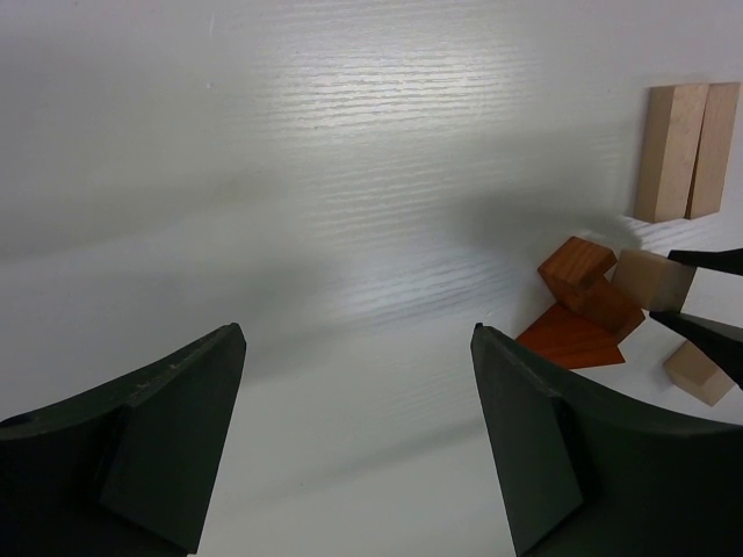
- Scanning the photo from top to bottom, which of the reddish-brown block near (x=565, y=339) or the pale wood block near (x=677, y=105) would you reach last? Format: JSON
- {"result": "the reddish-brown block"}
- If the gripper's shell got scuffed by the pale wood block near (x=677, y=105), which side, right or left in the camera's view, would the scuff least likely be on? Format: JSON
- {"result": "left"}
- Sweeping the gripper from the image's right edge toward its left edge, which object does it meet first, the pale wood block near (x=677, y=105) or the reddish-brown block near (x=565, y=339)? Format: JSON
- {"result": "the pale wood block"}
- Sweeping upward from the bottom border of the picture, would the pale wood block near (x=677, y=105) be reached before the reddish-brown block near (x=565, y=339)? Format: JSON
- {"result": "no"}
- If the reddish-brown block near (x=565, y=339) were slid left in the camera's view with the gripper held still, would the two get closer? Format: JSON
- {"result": "yes"}
